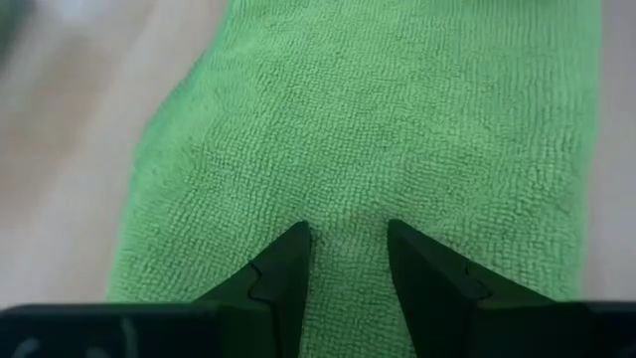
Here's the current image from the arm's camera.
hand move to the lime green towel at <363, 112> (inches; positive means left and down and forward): (-0.2, -1.6, 0.5)
